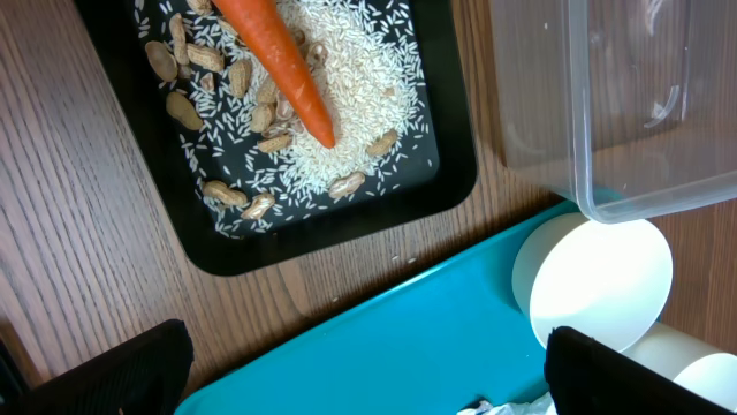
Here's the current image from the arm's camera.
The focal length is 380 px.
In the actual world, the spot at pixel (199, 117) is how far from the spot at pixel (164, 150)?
3.0 cm

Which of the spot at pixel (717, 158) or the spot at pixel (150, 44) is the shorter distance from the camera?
The spot at pixel (150, 44)

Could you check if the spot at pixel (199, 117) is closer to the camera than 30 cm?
Yes

